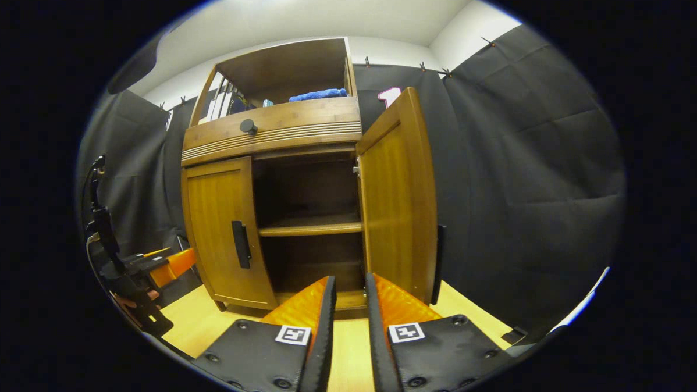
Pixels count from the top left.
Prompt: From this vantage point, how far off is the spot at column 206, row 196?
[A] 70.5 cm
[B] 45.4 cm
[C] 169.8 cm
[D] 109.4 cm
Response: B

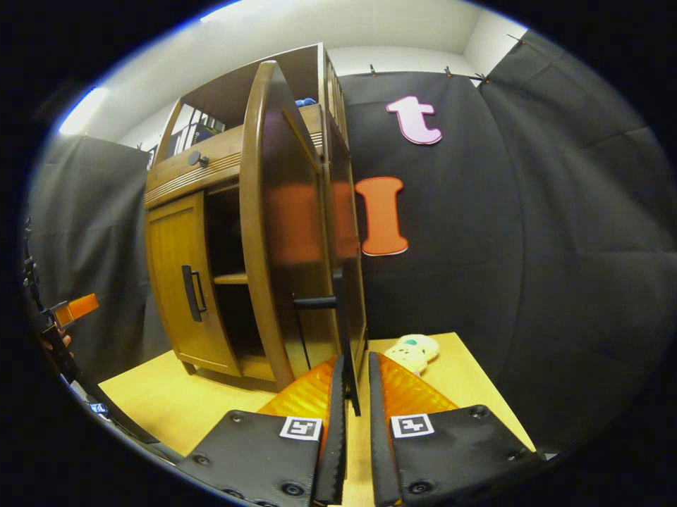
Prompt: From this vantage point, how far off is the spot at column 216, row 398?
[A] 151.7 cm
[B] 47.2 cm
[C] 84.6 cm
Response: B

